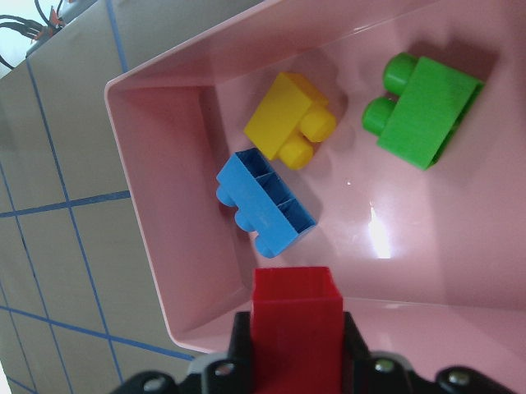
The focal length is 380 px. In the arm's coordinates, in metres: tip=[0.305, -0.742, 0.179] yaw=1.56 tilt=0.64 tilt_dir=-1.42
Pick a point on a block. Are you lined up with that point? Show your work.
Block: at (251, 186)
Spot straight below the gripper: (413, 230)
Error right in the picture ≈ -0.132 m
Error up in the picture ≈ 0.029 m
Picture right, in the arm's axes = (cos(yaw), sin(yaw)) = (cos(1.56), sin(1.56)) = (0.011, 1.000)
Picture up, in the arm's axes = (-sin(yaw), cos(yaw)) = (-1.000, 0.011)
Move = error right × picture right + error up × picture up = -0.132 × (0.011, 1.000) + 0.029 × (-1.000, 0.011) = (-0.030, -0.132) m
Target = tip + move = (0.305, -0.742) + (-0.030, -0.132) = (0.275, -0.874) m
Length of the move = √((-0.030)² + (-0.132)²) = 0.135 m
Lined up (within 0.02 m)? 0.135 ≥ 0.02, so no
